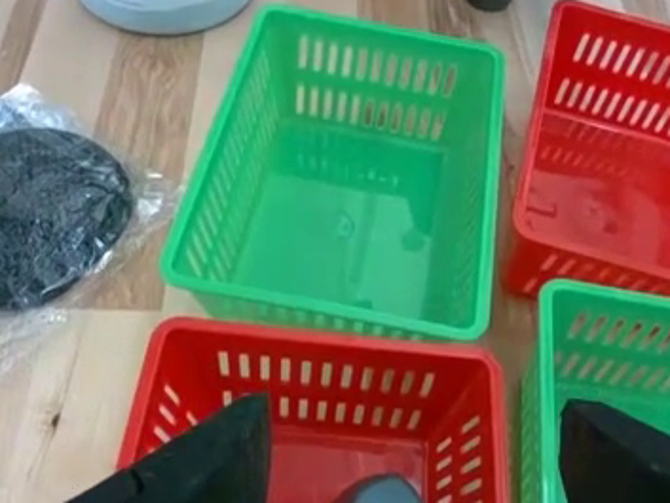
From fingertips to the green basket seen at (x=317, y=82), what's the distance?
23.5 cm away.
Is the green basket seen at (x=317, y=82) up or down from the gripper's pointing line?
It's up.
